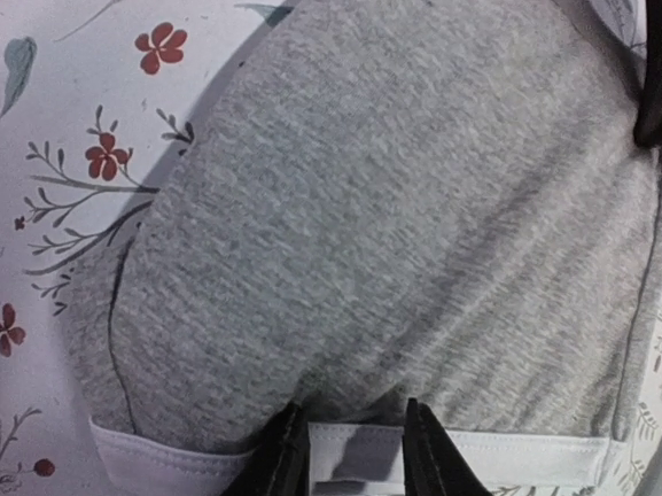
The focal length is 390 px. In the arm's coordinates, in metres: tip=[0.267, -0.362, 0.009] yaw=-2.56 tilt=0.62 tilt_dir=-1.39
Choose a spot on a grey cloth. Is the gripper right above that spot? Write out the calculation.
Grey cloth: pixel (415, 207)
Going straight down, the gripper lands at: (351, 414)
Error right in the image: about 0.018 m
Error up in the image: about 0.056 m
Image right, in the arm's axes = (cos(yaw), sin(yaw)) = (cos(-2.56), sin(-2.56)) = (-0.836, -0.549)
Image up, in the arm's axes = (-sin(yaw), cos(yaw)) = (0.549, -0.836)
Move = error right * image right + error up * image up = 0.018 * (-0.836, -0.549) + 0.056 * (0.549, -0.836) = (0.016, -0.057) m
Goal = tip + move = (0.267, -0.362) + (0.016, -0.057) = (0.283, -0.419) m
Length of the move = sqrt(0.016^2 + (-0.057)^2) = 0.059 m
Lined up (within 0.02 m)? 0.059 >= 0.02, so no
